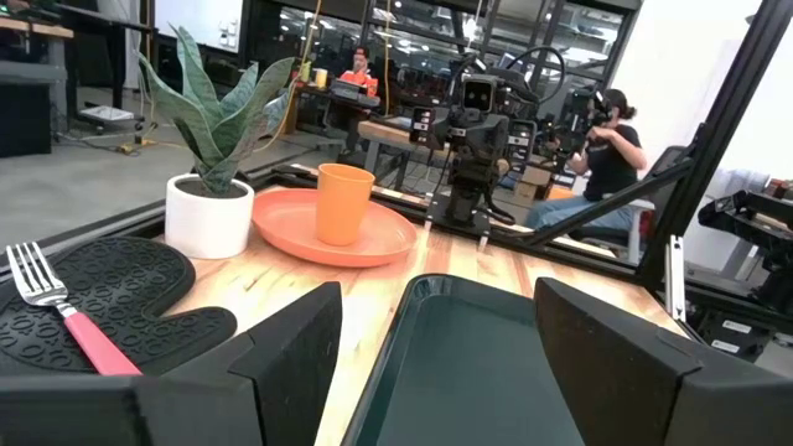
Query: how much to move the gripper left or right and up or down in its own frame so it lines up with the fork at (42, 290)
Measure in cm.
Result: The in-plane displacement from the gripper axis to the fork at (42, 290) amounts to 30.0 centimeters left and 10.2 centimeters down.
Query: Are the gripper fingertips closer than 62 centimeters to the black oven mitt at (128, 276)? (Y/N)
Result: Y.
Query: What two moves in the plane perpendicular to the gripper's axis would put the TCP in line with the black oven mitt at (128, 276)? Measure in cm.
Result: It's 26.6 centimeters left and 11.5 centimeters down in the gripper's frame.
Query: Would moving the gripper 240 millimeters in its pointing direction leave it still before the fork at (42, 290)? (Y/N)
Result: N.
